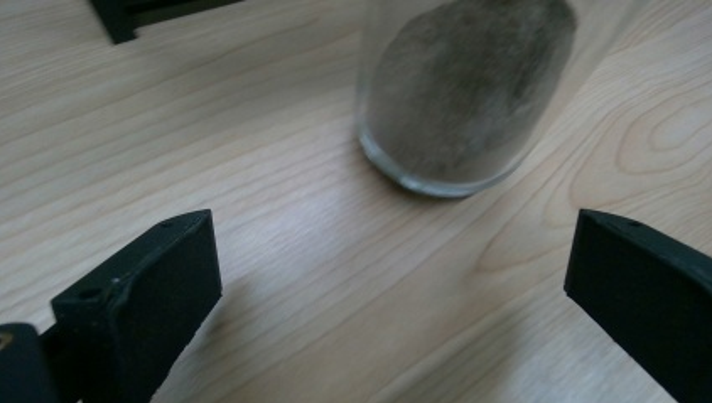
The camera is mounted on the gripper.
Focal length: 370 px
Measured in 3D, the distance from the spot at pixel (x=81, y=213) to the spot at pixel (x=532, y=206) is 18.7 cm.
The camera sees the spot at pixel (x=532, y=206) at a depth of 16.8 cm.
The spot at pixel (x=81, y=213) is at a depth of 13.7 cm.
